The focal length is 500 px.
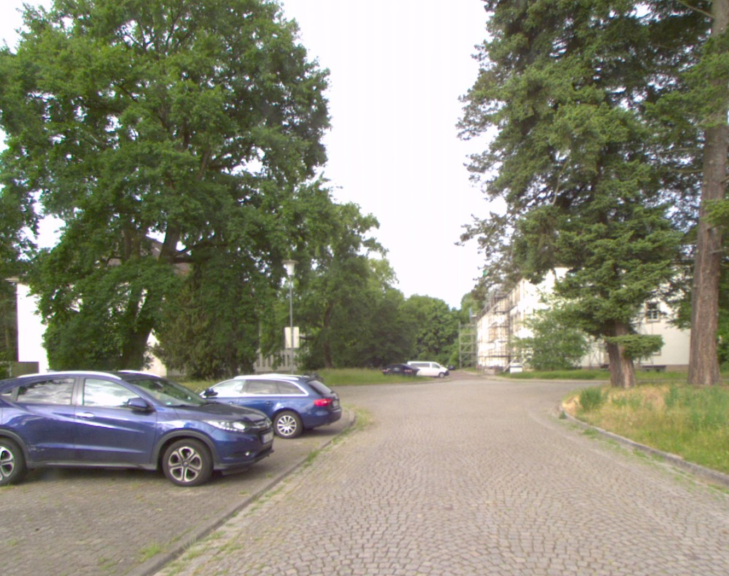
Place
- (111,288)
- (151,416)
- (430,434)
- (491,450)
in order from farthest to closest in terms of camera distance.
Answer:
(111,288)
(430,434)
(491,450)
(151,416)

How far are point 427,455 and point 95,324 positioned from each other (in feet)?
68.1

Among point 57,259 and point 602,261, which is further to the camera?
point 57,259

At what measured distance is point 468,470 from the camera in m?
7.33

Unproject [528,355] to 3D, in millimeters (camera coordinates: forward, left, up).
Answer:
(47497, -16458, -6689)

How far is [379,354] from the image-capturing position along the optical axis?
248 ft

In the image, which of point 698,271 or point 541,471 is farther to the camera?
point 698,271

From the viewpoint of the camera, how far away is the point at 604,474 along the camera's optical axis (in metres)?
6.87

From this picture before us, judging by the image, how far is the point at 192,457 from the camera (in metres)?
6.70

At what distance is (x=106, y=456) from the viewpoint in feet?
22.4

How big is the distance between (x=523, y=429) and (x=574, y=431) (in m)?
1.26

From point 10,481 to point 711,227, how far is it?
18.7 meters

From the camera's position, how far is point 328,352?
63.8 m

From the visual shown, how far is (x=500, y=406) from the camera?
18.0 meters

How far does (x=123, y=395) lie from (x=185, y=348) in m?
40.9

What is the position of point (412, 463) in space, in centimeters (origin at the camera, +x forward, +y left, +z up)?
(815, -86, -300)

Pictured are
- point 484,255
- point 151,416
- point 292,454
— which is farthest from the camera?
point 484,255

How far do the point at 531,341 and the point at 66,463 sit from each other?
143 ft

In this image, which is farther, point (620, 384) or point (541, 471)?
point (620, 384)

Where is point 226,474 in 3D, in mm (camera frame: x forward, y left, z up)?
(6648, 1826, -2525)

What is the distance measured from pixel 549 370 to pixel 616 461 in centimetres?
4559

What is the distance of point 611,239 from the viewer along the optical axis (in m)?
17.9

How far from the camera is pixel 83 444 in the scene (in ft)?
22.5
